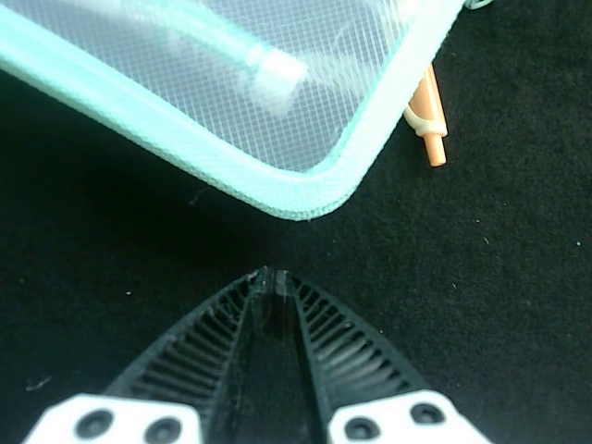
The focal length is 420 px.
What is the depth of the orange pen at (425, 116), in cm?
15.9
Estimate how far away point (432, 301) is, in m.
0.16
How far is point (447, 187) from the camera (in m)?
0.17
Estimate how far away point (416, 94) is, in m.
0.16
